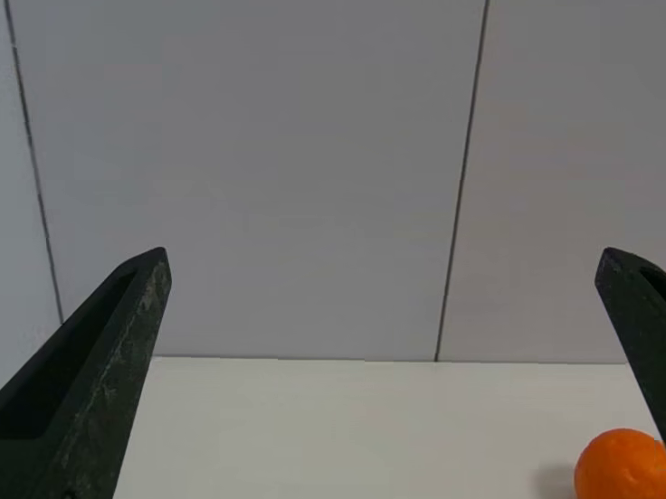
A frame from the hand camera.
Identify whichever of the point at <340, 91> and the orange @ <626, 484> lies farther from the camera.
The point at <340, 91>
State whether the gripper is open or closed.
It's open.
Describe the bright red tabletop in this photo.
The surface isn't red; it's a plain, pale off-white.
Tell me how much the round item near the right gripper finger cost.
Can't tell from the photo.
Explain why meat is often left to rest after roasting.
Resting helps the meat hold on to its juices when it's sliced.
